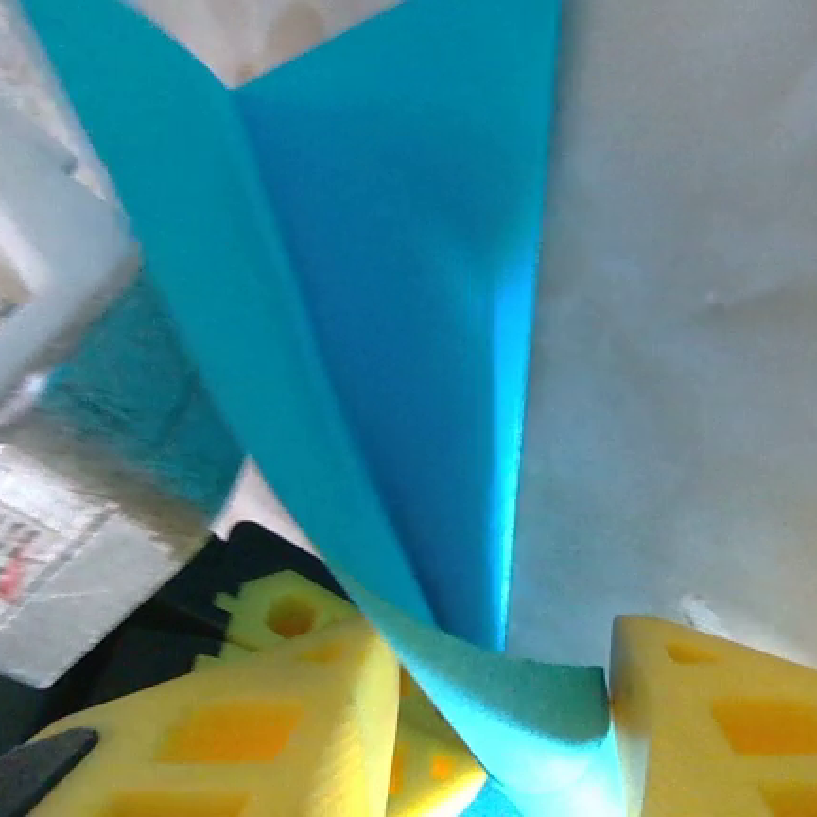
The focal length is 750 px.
- remaining fingertip advance to the paper at x=407, y=250: 3.8cm
- sideways and up-down end effector shift to the paper at x=407, y=250: left: 1.4cm, then up: 4.1cm
